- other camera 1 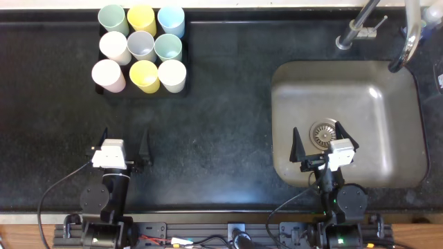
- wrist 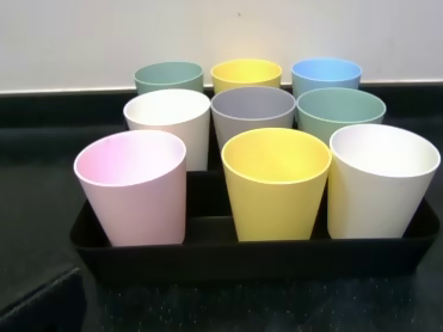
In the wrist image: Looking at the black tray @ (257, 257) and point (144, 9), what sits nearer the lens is the black tray @ (257, 257).
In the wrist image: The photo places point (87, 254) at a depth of 0.272 m.
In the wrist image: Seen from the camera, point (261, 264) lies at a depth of 0.275 m.
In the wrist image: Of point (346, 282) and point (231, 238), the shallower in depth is point (346, 282).
